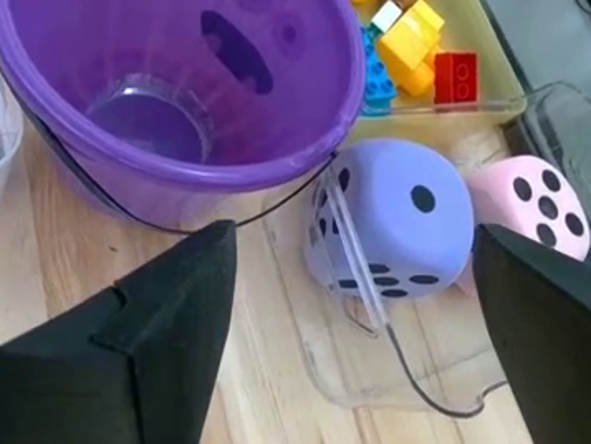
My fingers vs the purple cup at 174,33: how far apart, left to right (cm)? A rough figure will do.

left: 9

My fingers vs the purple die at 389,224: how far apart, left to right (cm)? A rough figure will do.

right: 3

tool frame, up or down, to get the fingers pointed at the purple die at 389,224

down

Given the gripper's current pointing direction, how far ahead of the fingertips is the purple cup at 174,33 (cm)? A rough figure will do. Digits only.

25

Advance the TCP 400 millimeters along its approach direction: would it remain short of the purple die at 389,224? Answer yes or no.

no

